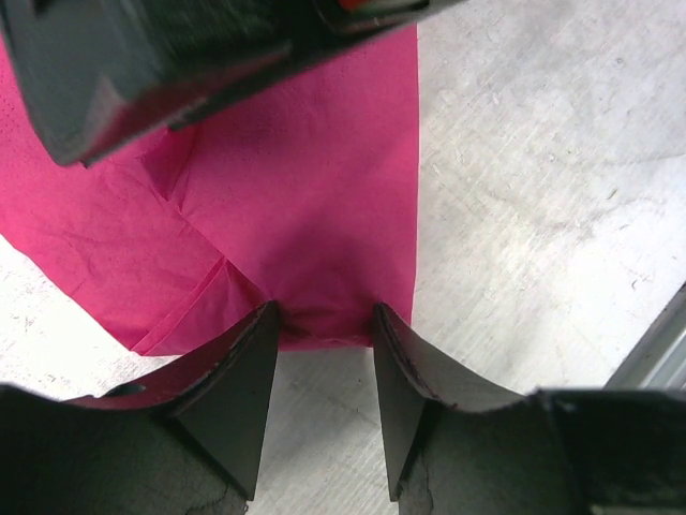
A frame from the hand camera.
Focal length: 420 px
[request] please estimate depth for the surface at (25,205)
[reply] 5.4 inches
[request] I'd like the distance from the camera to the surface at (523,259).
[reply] 6.9 inches
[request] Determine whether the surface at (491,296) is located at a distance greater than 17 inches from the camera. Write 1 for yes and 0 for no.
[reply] 0
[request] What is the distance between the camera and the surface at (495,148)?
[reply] 6.7 inches
